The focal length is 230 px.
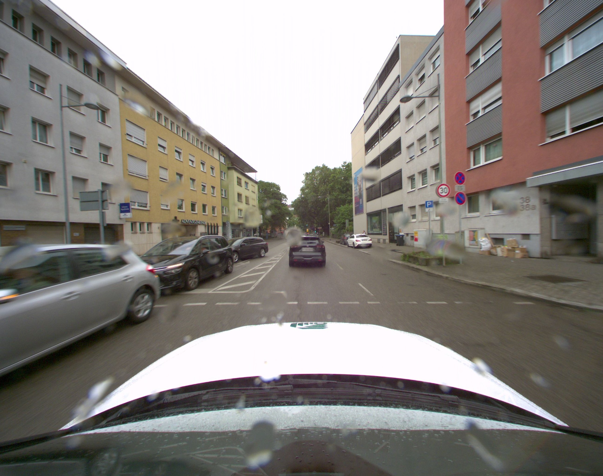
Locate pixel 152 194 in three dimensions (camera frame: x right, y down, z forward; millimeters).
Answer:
(-14986, -4056, 22137)

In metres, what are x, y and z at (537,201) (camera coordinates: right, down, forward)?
(10.50, -1.57, 10.21)

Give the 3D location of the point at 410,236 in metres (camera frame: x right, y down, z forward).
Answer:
(9.72, -0.02, 20.85)

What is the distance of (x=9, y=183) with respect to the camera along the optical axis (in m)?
12.3

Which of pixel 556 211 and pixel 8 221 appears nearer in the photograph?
pixel 556 211

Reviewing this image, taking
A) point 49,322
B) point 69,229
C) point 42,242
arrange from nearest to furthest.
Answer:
point 49,322 < point 42,242 < point 69,229

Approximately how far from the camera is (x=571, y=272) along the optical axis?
7.60 metres

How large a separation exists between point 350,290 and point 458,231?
11675 mm

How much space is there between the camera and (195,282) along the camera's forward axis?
6820 millimetres

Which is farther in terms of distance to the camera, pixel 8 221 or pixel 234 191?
pixel 234 191

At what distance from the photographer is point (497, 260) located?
10681 mm

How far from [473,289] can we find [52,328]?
924cm

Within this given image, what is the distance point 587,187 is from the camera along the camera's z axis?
9.93 metres

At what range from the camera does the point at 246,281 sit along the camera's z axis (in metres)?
8.32

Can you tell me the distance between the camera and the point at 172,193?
81.5 feet

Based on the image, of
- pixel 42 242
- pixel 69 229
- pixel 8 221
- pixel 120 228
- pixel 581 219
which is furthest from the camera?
pixel 120 228

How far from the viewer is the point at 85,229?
53.6ft

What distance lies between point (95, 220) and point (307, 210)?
190ft

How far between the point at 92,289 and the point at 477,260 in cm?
1403

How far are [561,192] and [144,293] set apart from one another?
15.5 metres

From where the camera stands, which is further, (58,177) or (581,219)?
(58,177)

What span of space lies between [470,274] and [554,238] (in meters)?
4.90

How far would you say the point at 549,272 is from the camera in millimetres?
7856
